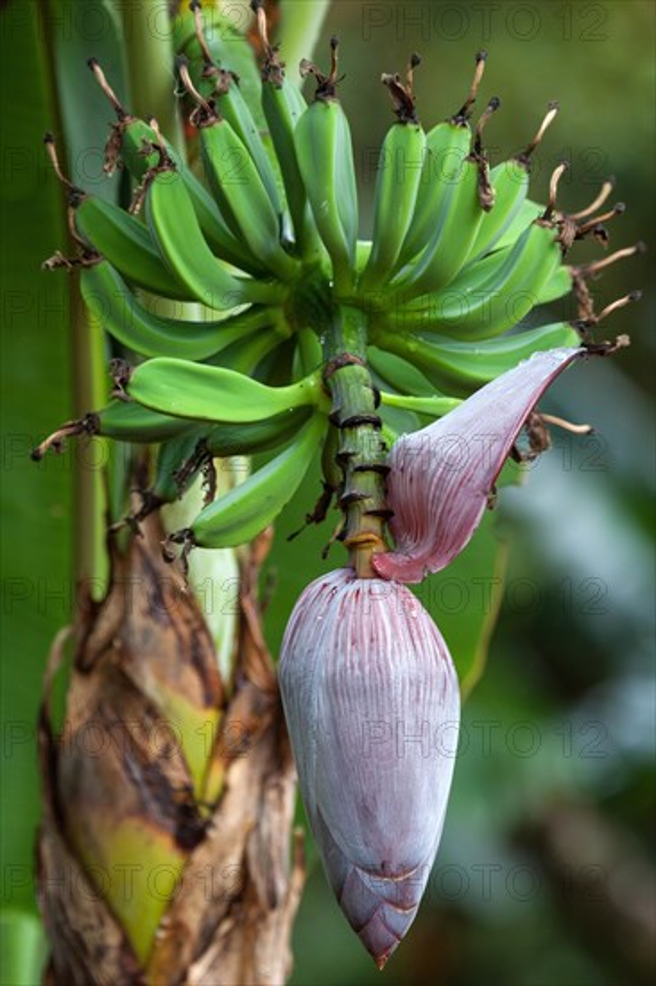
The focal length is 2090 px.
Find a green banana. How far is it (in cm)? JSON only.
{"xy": [330, 172], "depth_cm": 109.1}
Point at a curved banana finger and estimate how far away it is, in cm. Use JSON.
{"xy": [397, 181], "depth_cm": 109.5}
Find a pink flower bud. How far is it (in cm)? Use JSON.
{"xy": [370, 744], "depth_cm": 92.6}
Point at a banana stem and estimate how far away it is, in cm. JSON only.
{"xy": [355, 438], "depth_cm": 101.2}
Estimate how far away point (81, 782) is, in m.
1.252
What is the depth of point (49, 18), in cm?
133.0
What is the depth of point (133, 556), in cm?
126.6
